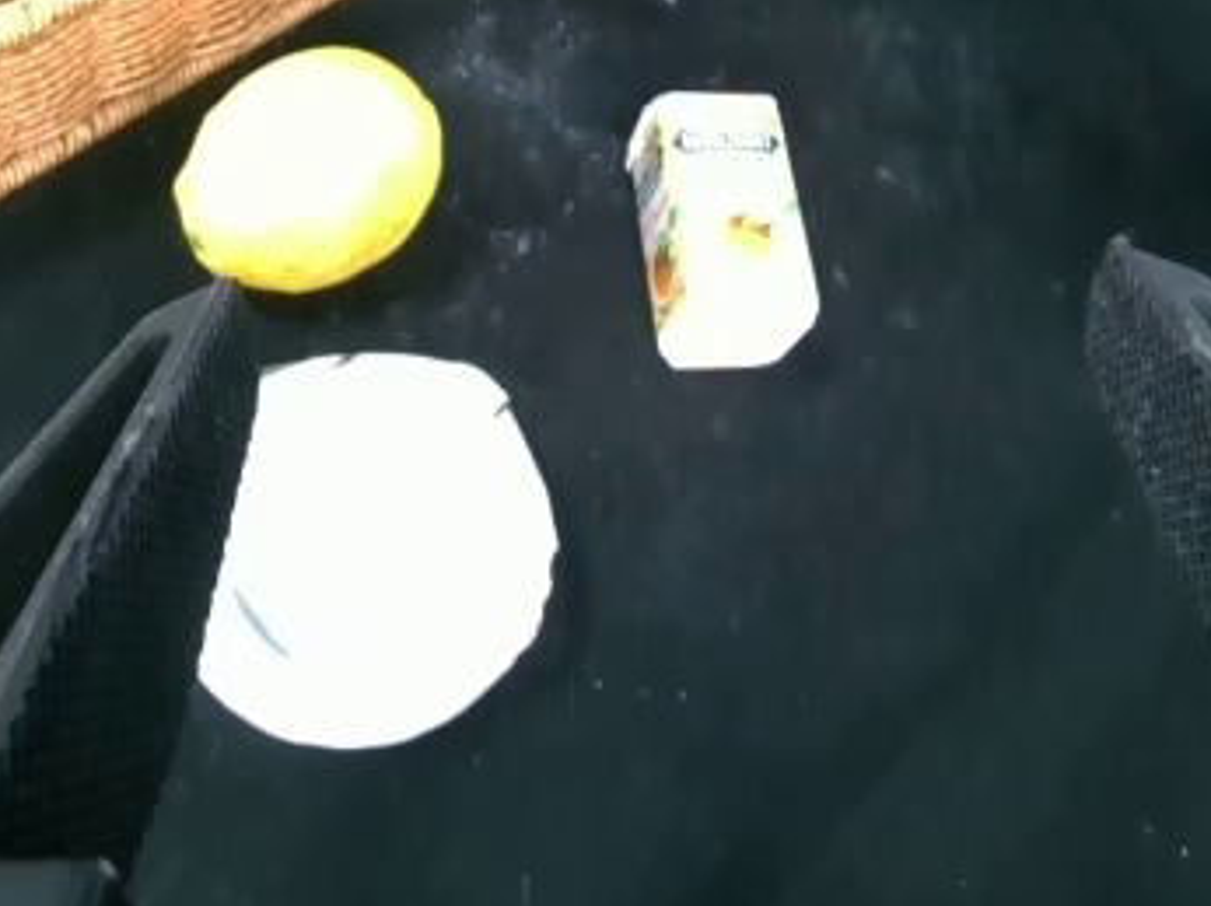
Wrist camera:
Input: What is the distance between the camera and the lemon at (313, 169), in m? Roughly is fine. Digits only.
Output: 0.31
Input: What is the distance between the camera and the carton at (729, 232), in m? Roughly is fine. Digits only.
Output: 0.34
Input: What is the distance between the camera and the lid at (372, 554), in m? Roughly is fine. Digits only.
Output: 0.30
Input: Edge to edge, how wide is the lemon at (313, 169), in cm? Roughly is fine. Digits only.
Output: 8
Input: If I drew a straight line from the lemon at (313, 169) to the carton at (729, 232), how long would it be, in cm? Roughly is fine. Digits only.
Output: 12
